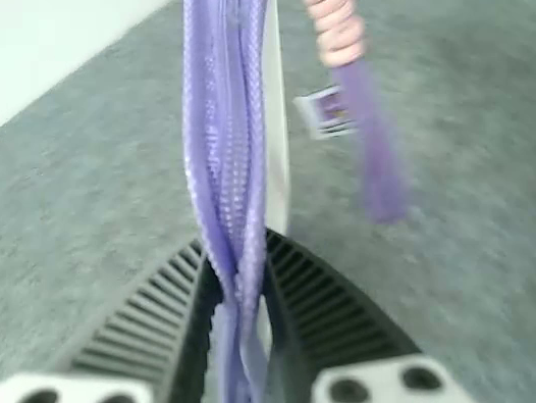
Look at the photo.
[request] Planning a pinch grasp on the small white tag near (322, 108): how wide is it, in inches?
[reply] about 1.3 inches
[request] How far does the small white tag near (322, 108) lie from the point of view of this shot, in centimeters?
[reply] about 37.9 centimeters
